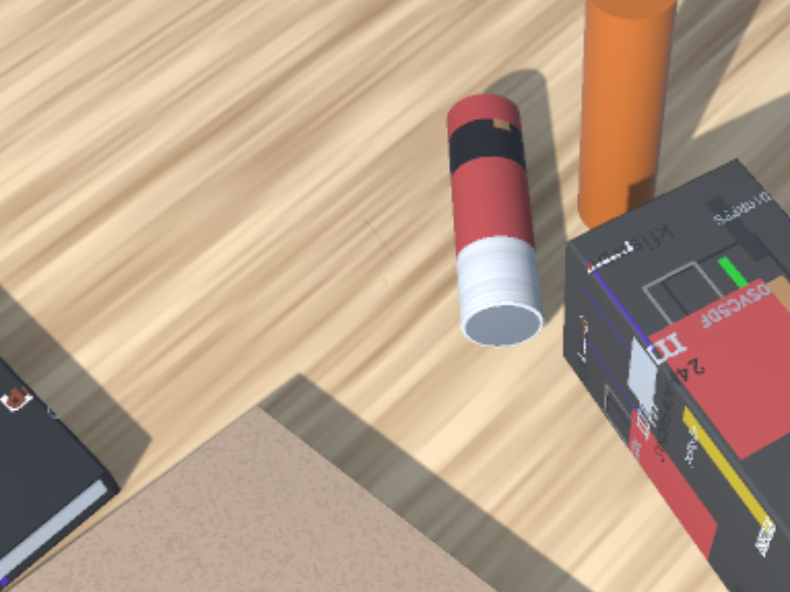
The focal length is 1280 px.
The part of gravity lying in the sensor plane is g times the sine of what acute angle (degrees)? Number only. 34
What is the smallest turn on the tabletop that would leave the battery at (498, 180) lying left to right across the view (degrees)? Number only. 88
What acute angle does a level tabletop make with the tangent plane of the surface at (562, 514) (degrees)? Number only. 0
